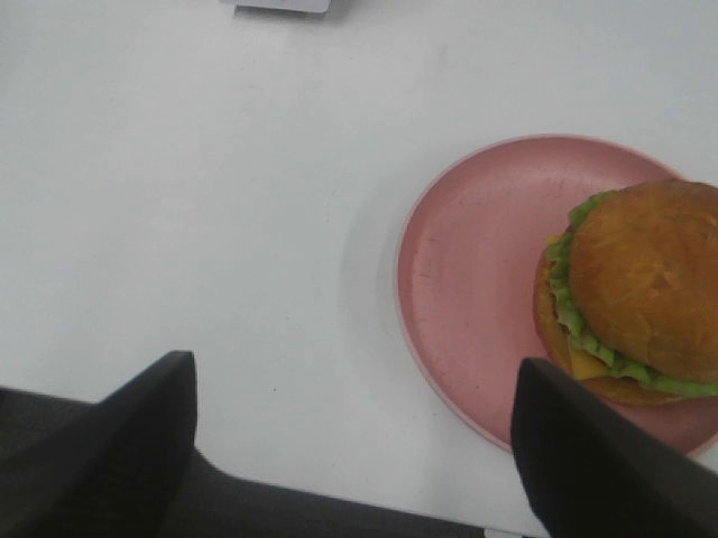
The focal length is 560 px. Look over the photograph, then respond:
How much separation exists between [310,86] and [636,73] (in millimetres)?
233

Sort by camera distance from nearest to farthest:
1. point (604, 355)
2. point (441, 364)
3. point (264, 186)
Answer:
point (604, 355) < point (441, 364) < point (264, 186)

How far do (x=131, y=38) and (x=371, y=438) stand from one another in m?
0.358

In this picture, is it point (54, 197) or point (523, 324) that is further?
point (54, 197)

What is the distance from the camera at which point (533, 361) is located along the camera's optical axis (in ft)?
0.375

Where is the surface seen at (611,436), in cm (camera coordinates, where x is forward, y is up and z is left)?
(8.6, -2.9, -3.9)

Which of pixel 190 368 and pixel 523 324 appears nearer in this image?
pixel 190 368

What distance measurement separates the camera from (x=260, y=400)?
0.318 meters

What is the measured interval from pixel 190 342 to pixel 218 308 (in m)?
0.026

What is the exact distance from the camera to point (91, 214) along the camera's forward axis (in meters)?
0.387

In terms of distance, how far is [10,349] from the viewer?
0.351 meters

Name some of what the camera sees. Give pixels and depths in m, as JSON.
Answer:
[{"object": "burger", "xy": [640, 291], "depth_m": 0.230}, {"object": "pink plate", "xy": [471, 281], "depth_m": 0.329}]

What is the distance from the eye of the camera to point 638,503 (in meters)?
0.074

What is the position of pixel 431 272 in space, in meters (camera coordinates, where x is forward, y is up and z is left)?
(0.332, -0.016, -0.043)

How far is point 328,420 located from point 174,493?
0.212 meters

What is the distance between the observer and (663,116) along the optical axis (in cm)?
38.3

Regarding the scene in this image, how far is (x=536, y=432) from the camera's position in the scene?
10.6 cm

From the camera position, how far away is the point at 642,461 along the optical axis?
0.079m
